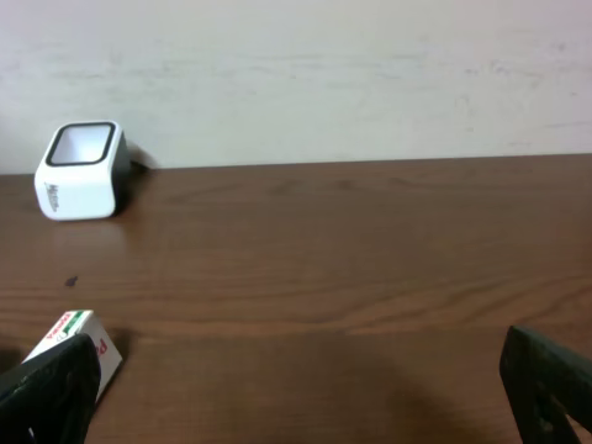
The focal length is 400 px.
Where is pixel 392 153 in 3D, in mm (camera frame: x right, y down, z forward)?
(150, -106, 621)

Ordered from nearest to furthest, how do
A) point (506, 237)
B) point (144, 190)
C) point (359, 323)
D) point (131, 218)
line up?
point (359, 323)
point (506, 237)
point (131, 218)
point (144, 190)

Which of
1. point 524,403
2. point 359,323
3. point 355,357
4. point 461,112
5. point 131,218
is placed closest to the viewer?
point 524,403

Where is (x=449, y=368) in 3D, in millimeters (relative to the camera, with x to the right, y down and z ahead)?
(111, 106, 289)

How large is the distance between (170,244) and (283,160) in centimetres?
25.0

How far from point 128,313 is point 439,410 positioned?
0.255 metres

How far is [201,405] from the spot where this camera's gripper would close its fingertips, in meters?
0.203

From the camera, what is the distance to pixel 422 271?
15.10 inches

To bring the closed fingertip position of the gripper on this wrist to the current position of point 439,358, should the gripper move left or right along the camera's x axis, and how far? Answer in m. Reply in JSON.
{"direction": "right", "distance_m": 0.108}

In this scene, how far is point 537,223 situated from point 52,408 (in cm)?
49.8

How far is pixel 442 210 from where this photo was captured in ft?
1.601

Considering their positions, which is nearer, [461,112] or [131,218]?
[131,218]

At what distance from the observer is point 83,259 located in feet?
1.357

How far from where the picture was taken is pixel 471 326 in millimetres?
323

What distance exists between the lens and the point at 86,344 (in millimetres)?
91

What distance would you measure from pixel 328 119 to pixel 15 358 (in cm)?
46.6

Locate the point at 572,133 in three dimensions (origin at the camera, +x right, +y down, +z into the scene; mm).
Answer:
(428, -136, 616)

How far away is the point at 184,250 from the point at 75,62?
1.062ft

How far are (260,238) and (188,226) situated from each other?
0.091 meters

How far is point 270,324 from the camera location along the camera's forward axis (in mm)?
328

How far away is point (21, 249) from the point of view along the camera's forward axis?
432 millimetres

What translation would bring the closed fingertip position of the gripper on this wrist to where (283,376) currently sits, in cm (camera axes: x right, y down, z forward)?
(-0.8, 7.6, 19.0)

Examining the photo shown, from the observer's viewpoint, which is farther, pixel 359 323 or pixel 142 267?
pixel 142 267

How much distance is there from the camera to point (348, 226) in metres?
0.458

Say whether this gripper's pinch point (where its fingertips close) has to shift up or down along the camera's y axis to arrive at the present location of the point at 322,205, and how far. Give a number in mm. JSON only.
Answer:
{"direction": "up", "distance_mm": 55}

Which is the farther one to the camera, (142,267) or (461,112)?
(461,112)

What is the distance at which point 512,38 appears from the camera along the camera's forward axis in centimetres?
54.4
